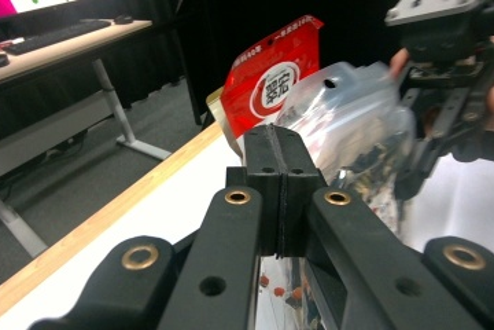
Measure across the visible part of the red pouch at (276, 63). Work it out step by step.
Real span ≈ 16.1 cm
Edge pixels: (228, 119), (316, 19)
Apparent span = √((316 - 228)² + (119 - 19)²) = 133 px
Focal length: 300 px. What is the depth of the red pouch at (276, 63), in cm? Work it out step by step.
Depth = focal length × real span / apparent span = 300 × 16.1 / 133 = 36.3 cm
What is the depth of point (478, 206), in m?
0.38
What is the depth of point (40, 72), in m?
1.02
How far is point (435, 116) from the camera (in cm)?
23.8
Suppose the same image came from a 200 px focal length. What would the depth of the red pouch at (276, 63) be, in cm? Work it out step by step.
Depth = focal length × real span / apparent span = 200 × 16.1 / 133 = 24.2 cm
